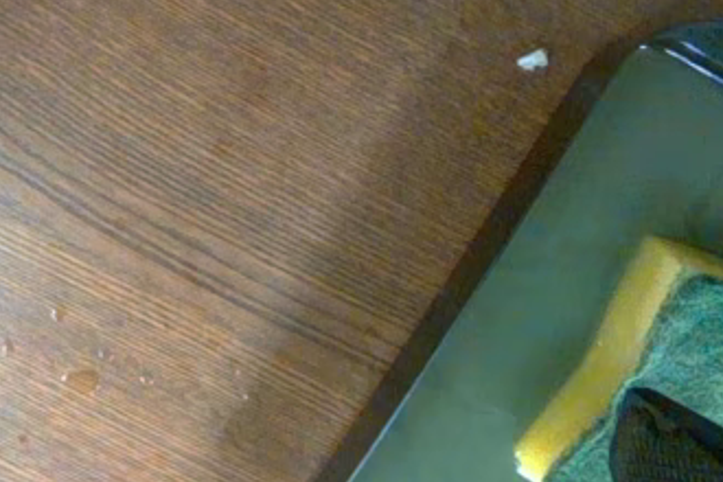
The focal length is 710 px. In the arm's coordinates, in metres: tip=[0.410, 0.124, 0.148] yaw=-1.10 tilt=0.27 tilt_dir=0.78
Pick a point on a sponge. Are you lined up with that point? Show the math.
Sponge: at (713, 340)
Going straight down, the gripper lands at: (304, 188)
Offset right in the image ≈ 0.129 m
Offset up in the image ≈ -0.038 m
Image right, in the arm's axes = (cos(yaw), sin(yaw)) = (cos(-1.10), sin(-1.10)) = (0.454, -0.891)
Image up, in the arm's axes = (-sin(yaw), cos(yaw)) = (0.891, 0.454)
Move = offset right × image right + offset up × image up = 0.129 × (0.454, -0.891) + (-0.038) × (0.891, 0.454) = (0.025, -0.132) m
Target = tip + move = (0.410, 0.124) + (0.025, -0.132) = (0.435, -0.008) m
Length of the move = √(0.025² + (-0.132)²) = 0.134 m
Lined up (within 0.02 m)? 0.134 ≥ 0.02, so no
